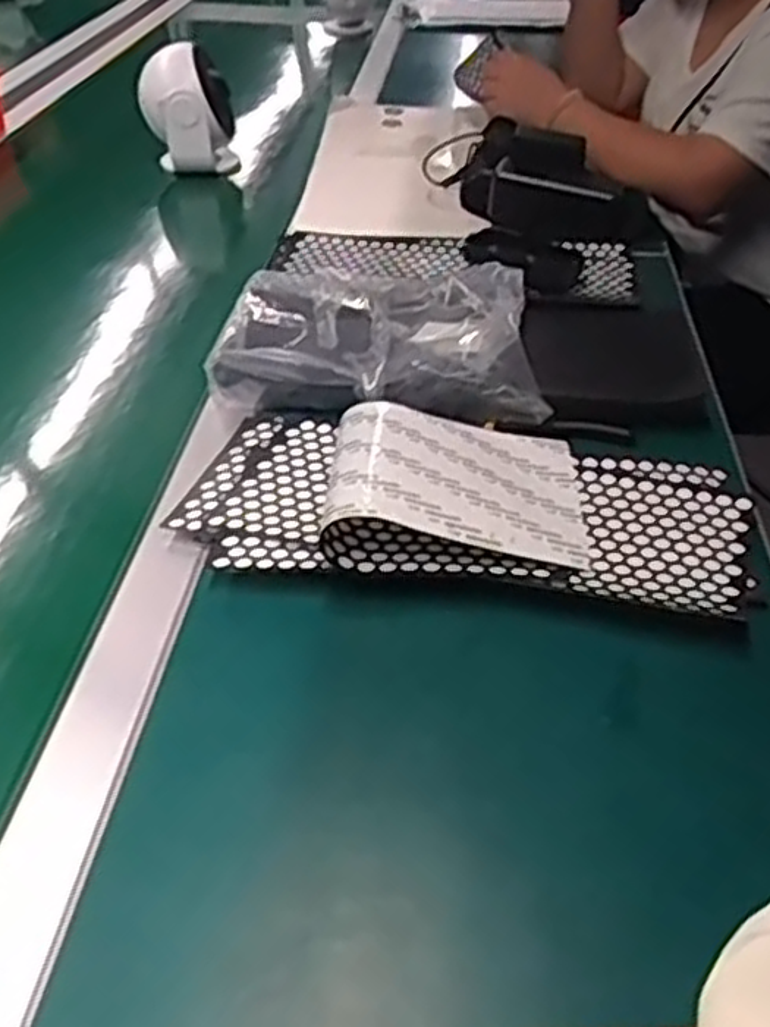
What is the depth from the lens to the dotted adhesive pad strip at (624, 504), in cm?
62.5
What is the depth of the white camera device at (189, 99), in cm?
115.9
